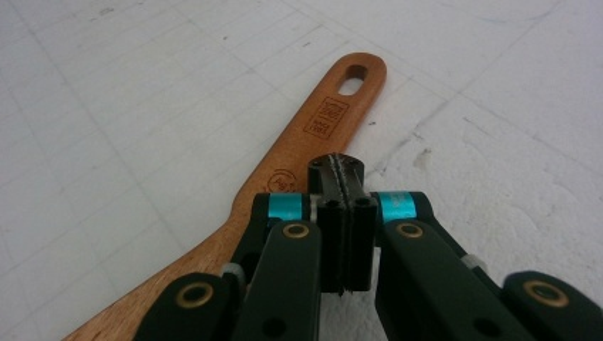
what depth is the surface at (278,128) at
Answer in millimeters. 133 mm.
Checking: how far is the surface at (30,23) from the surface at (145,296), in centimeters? That's roughly 19.0 cm.
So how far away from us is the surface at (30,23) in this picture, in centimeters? Its depth is about 18.2 cm.
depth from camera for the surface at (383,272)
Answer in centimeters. Estimated at 7.1 cm.
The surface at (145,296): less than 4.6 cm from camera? No.
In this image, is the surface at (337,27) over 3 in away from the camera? Yes.
